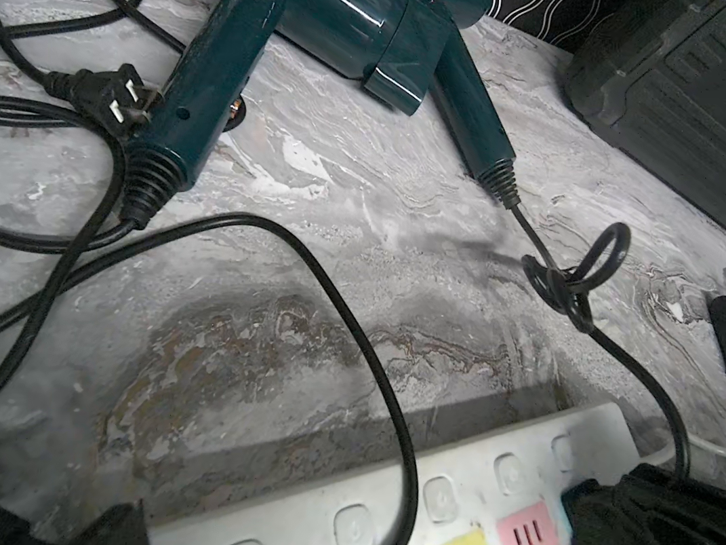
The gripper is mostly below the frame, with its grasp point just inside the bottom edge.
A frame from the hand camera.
Lateral offset, tool tip to the strip at (285,543)?
Options: 0.03 m to the right | 0.03 m to the left
=> 0.03 m to the left
What's the along-axis gap between the gripper tips and the strip at (285,543)?
Options: 0.04 m | 0.06 m | 0.08 m | 0.12 m
=> 0.04 m
